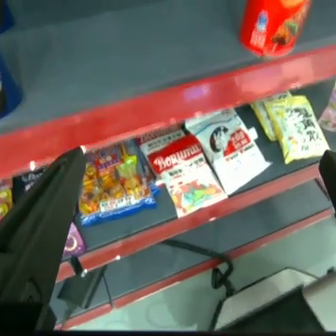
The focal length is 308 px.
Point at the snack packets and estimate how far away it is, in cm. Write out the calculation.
Location: (196, 173)
Edge pixels: (169, 143), (202, 207)
Size in the image = √((202 − 169)² + (207 − 143)²) = 72 px
Actual size ≈ 16.5 cm
Distance = focal length × actual size / size in the image = 308 × 16.5 / 72 = 70.6 cm
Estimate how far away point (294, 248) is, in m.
1.158
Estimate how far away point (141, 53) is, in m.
0.339
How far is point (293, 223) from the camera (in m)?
1.128
